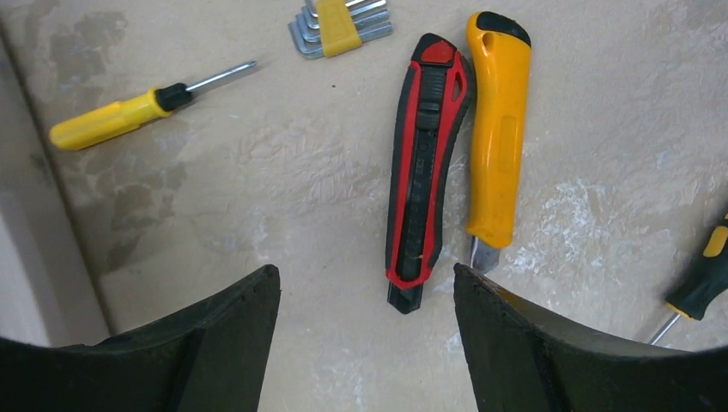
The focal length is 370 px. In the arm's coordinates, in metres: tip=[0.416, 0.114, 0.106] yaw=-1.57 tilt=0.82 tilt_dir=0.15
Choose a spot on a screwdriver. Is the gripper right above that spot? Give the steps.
Screwdriver: pixel (114, 119)
Spot straight below the gripper: (386, 255)
Error right in the image ≈ -0.170 m
Error up in the image ≈ 0.084 m
Image right, in the arm's axes = (cos(yaw), sin(yaw)) = (cos(-1.57), sin(-1.57)) = (0.001, -1.000)
Image up, in the arm's axes = (-sin(yaw), cos(yaw)) = (1.000, 0.001)
Move = error right × image right + error up × image up = -0.170 × (0.001, -1.000) + 0.084 × (1.000, 0.001) = (0.084, 0.170) m
Goal = tip + move = (0.416, 0.114) + (0.084, 0.170) = (0.500, 0.284) m
Distance to move = √(0.084² + 0.170²) = 0.190 m
Lined up (within 0.02 m)? 0.190 ≥ 0.02, so no
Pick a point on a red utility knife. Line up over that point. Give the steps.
Red utility knife: pixel (438, 86)
Spot straight below the gripper: (386, 255)
Error right in the image ≈ 0.030 m
Error up in the image ≈ 0.095 m
Image right, in the arm's axes = (cos(yaw), sin(yaw)) = (cos(-1.57), sin(-1.57)) = (0.001, -1.000)
Image up, in the arm's axes = (-sin(yaw), cos(yaw)) = (1.000, 0.001)
Move = error right × image right + error up × image up = 0.030 × (0.001, -1.000) + 0.095 × (1.000, 0.001) = (0.095, -0.030) m
Goal = tip + move = (0.416, 0.114) + (0.095, -0.030) = (0.511, 0.084) m
Distance to move = √(0.095² + (-0.030)²) = 0.100 m
Lined up already (within 0.02 m)? 0.100 ≥ 0.02, so no
